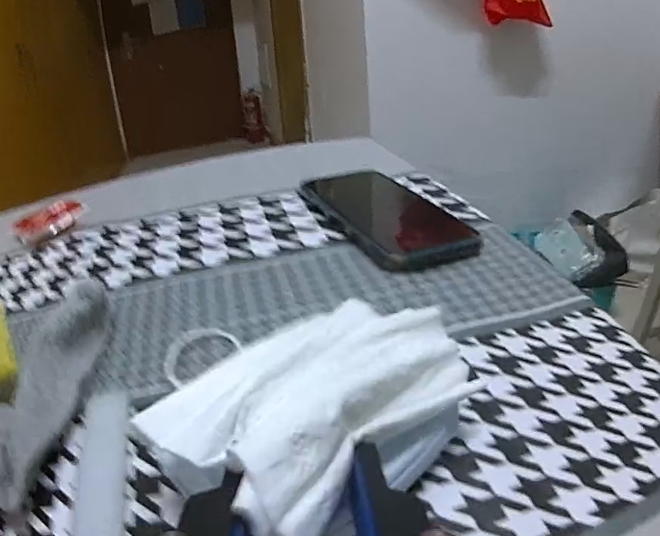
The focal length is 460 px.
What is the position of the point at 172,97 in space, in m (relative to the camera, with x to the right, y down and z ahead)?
(-1.274, -1.463, 3.505)

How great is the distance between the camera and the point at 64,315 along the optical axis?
0.217m

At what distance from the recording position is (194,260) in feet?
1.044

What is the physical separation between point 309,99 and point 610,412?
2.027m

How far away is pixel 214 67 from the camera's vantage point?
348.0 centimetres

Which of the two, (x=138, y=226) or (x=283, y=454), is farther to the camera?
(x=138, y=226)

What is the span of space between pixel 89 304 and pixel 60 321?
20mm

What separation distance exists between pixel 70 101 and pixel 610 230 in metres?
2.770

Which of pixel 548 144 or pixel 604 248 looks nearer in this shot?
pixel 604 248

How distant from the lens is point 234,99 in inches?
144.06

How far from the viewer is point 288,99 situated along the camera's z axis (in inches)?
106.08

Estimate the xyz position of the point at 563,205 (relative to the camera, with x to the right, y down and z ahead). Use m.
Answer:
(0.917, -0.273, 1.638)

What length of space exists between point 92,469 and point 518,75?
5.177 ft

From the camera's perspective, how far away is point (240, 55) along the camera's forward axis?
349.1 centimetres

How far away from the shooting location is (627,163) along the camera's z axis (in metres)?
1.622

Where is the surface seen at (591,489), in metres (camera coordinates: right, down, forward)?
(0.105, 0.082, 0.143)

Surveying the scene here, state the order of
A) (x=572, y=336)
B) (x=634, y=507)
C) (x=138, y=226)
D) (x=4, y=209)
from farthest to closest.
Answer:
(x=4, y=209), (x=138, y=226), (x=572, y=336), (x=634, y=507)

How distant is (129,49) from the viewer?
3202mm

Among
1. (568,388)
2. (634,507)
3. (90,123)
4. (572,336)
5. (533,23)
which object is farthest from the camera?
(90,123)

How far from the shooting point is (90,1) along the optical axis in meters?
2.691

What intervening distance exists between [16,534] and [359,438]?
14.8 cm

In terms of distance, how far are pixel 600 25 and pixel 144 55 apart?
10.686 ft

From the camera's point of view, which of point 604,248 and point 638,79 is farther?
point 638,79
